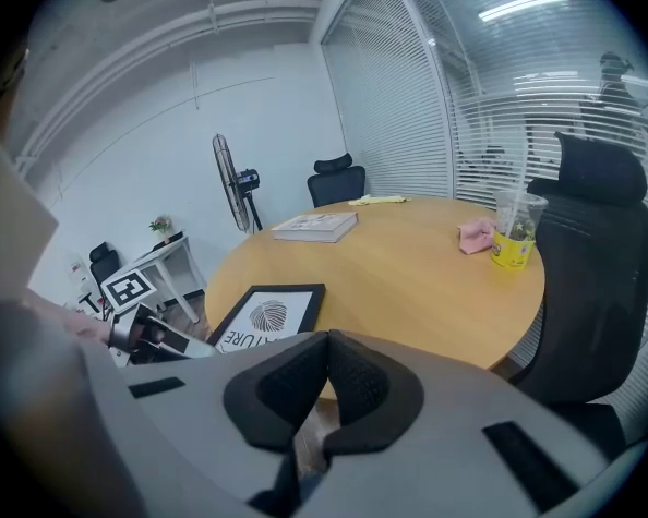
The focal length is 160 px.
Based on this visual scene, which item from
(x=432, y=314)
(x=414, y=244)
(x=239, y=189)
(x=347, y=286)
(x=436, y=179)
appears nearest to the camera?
(x=432, y=314)

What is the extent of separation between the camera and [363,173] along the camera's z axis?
1.239 meters

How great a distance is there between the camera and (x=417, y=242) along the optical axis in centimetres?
34.8

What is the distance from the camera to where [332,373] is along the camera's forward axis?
0.095m

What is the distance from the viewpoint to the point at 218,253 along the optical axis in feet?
5.609

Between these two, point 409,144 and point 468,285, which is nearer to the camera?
point 468,285

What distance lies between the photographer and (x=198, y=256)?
65.21 inches

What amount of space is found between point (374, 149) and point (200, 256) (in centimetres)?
206.2

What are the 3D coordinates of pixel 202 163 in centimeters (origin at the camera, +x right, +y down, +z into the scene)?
(-124.2, -94.3, 130.5)

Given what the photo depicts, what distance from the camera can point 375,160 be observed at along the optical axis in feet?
3.640

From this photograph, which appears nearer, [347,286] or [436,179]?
[347,286]

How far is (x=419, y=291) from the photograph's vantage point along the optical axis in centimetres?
22.3

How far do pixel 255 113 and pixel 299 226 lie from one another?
5.254 ft

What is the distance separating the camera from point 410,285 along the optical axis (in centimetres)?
24.1

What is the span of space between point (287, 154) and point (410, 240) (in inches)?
62.17

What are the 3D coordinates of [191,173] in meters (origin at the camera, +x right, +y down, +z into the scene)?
(-1.370, -0.844, 1.315)

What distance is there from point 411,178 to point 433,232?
0.702m

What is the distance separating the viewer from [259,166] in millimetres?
1446

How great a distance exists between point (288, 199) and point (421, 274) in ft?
5.295

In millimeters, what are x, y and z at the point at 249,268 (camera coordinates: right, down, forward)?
(-200, 28, 424)

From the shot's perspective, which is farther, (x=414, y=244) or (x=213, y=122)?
(x=213, y=122)

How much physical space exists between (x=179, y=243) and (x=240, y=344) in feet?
6.030

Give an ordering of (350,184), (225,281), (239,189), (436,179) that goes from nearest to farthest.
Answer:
(225,281) → (436,179) → (239,189) → (350,184)
